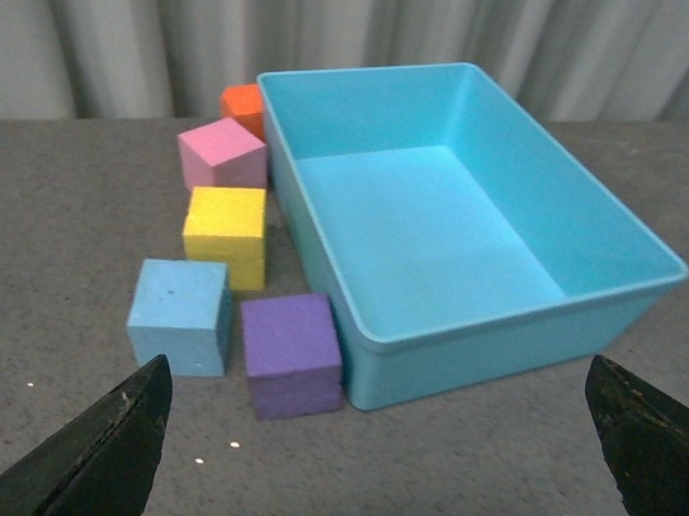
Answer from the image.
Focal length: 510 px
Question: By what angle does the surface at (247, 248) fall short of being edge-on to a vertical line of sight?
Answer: Approximately 0 degrees.

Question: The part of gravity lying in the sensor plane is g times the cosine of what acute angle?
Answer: Approximately 44 degrees.

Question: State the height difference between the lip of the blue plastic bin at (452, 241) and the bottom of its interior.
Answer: Approximately 10.1 centimeters.

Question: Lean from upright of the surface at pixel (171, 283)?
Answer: Approximately 89 degrees.

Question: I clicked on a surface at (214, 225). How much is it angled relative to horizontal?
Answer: Approximately 5 degrees.

